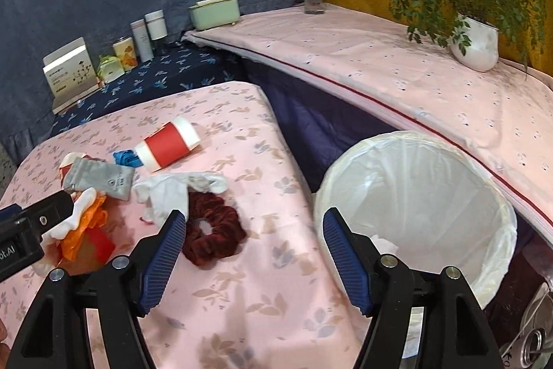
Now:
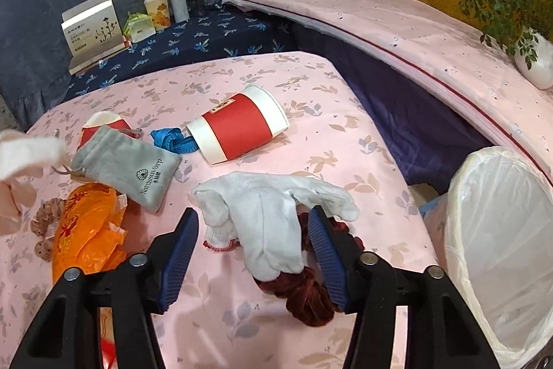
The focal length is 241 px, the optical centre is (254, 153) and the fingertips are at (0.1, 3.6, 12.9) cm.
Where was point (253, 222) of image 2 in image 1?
[162, 199]
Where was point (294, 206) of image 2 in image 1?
[185, 186]
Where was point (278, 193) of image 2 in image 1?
[177, 181]
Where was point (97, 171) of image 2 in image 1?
[82, 185]
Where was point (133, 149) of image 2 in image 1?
[101, 168]
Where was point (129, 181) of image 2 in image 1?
[104, 187]
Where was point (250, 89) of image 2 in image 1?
[176, 118]
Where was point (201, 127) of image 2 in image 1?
[142, 148]
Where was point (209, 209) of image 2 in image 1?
[140, 194]
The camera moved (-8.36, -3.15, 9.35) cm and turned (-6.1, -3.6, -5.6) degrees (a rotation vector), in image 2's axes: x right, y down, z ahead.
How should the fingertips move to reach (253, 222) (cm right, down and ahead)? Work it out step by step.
Same point in image 1: (162, 199)
Lens distortion: too large to triangulate
Estimated depth: about 14.5 cm
Right of the camera: about -0.1 cm
Down from the camera: about 4.3 cm
Offset = (right, down, depth) - fingertips = (-0.1, 4.3, 14.5) - (0.1, 3.6, 12.9) = (-0.2, 0.7, 1.6) cm
Between the fingers? maybe
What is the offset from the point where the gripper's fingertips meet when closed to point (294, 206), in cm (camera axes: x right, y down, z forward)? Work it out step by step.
Same point in image 1: (185, 186)
Lens distortion: small
Corrected for the turn = (185, 186) rotated by (6.1, 3.6, 5.6) degrees = (200, 154)
Disparity in x = 200 - 294 = -94 px
Pixels from centre = 200 - 254 = -54 px
Depth = (focal length * move right - pixels from centre * move ahead) / disparity = (241 * (-8.36) - (-54) * 9.35) / (-94) = (-2014.76 - (-504.9)) / (-94) = -1509.86 / (-94) = 16.1 cm
Right of the camera = (x - centre x) * depth / focal length = (294 - 254) * 16.1 / 241 = 2.7 cm
Down from the camera = (y - centre y) * depth / focal length = (206 - 153) * 16.1 / 241 = 3.5 cm
Offset = (right, down, depth) - fingertips = (2.7, 3.5, 16.1) - (0.1, 3.6, 12.9) = (2.6, -0.1, 3.2) cm
Between the fingers? no
